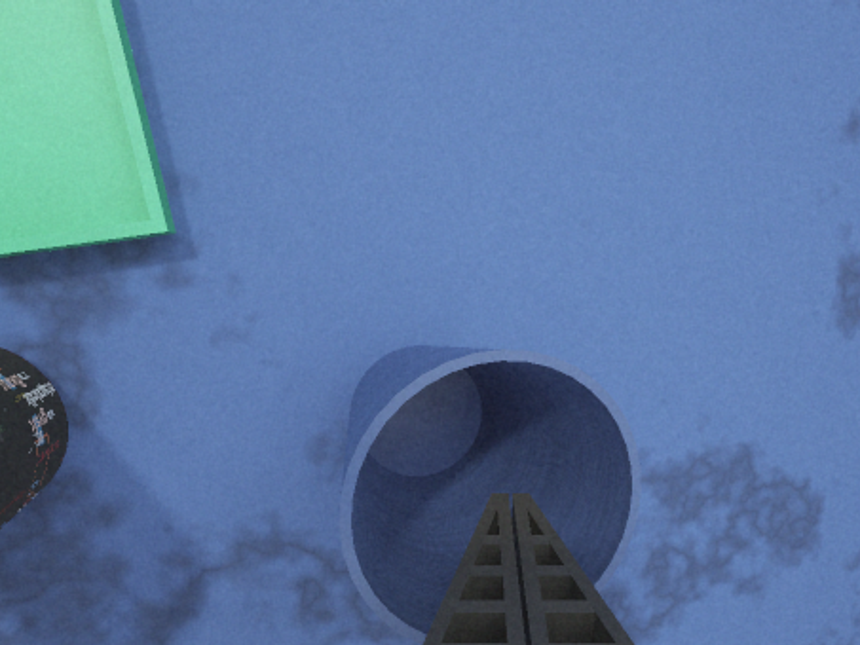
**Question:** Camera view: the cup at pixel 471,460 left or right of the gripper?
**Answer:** Left!

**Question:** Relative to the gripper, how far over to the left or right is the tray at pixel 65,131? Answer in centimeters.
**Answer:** Probably 15.2 centimeters to the left.

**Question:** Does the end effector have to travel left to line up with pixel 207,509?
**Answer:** yes

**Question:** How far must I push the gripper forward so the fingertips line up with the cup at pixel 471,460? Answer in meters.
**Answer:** It's 0.094 meters.

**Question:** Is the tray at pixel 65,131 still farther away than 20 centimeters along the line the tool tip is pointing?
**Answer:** no

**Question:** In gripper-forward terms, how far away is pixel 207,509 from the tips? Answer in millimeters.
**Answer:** Pixel 207,509: 71 millimeters.

